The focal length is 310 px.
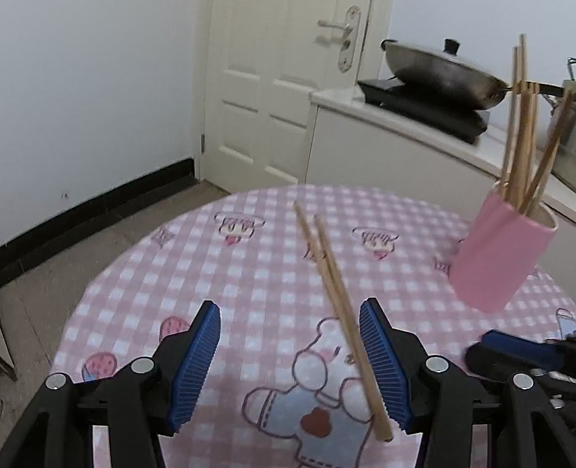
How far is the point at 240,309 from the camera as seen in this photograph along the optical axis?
0.787ft

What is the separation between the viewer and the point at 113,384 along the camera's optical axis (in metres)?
0.064

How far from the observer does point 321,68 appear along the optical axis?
3.425ft

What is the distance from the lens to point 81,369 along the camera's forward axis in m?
0.170

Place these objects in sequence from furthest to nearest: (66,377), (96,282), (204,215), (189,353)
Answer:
(204,215), (96,282), (189,353), (66,377)

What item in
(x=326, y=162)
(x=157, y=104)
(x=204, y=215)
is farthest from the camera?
(x=157, y=104)

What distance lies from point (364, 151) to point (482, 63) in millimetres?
578

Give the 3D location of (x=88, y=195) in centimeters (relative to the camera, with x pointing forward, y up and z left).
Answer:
(130.1, 18.5, 98.9)

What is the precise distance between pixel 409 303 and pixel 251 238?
16.6 centimetres

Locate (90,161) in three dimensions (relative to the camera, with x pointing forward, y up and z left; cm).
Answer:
(122.7, 34.0, 93.4)

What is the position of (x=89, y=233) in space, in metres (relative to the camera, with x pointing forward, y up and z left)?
(1.292, -0.003, 0.968)

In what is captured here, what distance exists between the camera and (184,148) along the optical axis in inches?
65.17

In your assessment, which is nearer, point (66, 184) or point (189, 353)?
point (189, 353)

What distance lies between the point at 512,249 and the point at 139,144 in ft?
5.224

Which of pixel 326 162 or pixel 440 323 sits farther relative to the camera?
pixel 326 162

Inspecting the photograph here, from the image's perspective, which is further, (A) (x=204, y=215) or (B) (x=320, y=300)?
(A) (x=204, y=215)

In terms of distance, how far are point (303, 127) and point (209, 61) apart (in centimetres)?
62.8

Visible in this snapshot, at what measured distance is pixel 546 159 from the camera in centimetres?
15.8

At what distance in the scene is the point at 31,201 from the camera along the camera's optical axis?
1.042m

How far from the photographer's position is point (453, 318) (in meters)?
0.253

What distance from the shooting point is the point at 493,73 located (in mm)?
691

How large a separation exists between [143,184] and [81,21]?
0.925 metres

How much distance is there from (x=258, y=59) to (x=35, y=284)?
1.382 metres
